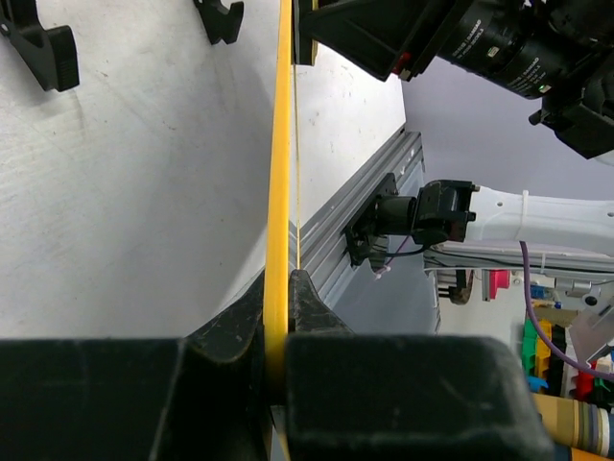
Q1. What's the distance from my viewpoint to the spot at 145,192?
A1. 265 millimeters

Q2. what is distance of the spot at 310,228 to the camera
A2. 457 millimeters

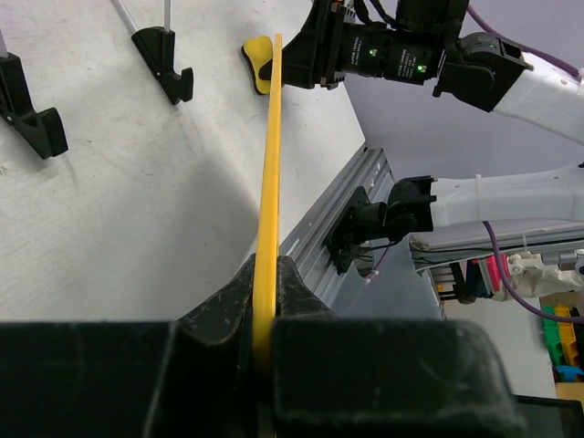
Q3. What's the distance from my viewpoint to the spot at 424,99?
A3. 747 millimeters

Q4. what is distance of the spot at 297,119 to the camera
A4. 565 millimeters

